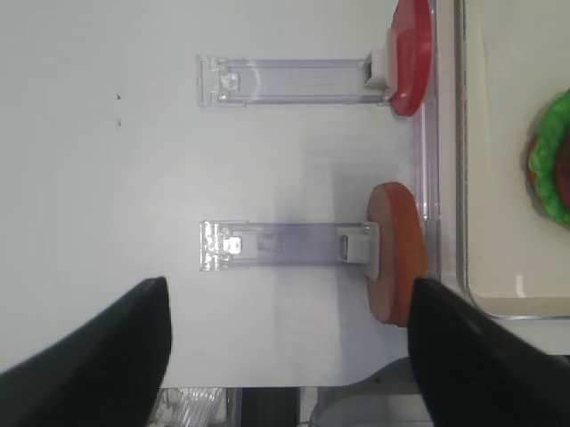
Q: depth from camera for the spot at 500,29
[metres]
A: About 0.352 m from the camera.
Q: What is the depth value of the spot at 372,51, in metres?
A: Around 0.311 m.
Q: What distance separates the spot at 424,151 from the spot at 212,19, in metres?
A: The distance is about 0.199 m.
